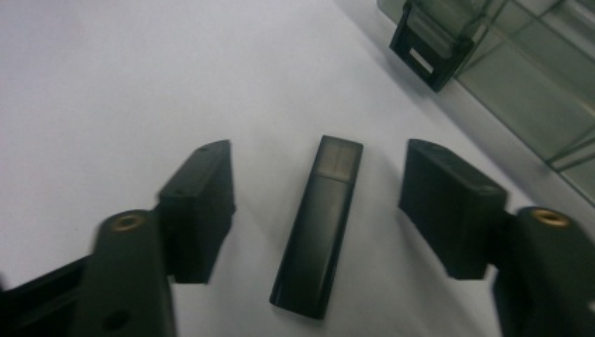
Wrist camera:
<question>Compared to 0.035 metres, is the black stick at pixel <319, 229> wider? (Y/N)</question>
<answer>N</answer>
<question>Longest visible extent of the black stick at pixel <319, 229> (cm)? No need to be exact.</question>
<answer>approx. 6 centimetres</answer>
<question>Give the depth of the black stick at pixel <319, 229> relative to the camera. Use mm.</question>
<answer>approx. 102 millimetres</answer>
